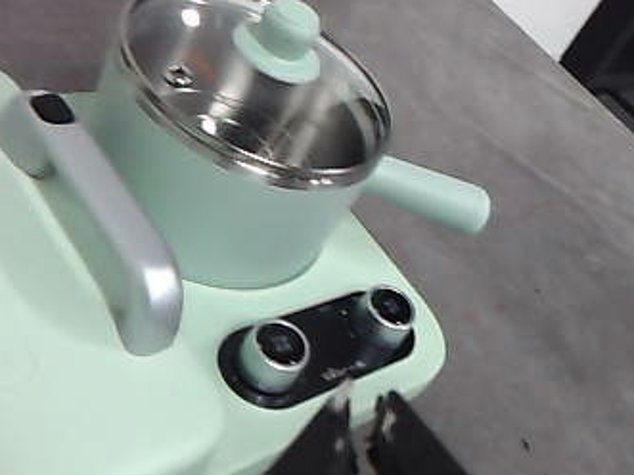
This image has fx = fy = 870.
**Question:** Please report the left/right offset of the small steamer at pixel (240, 163) from the gripper. Answer in cm.
**Answer:** left: 6 cm

**Question:** Along the approach direction, how far is the small steamer at pixel (240, 163) past the fingertips? Answer in cm.
**Answer:** 29 cm

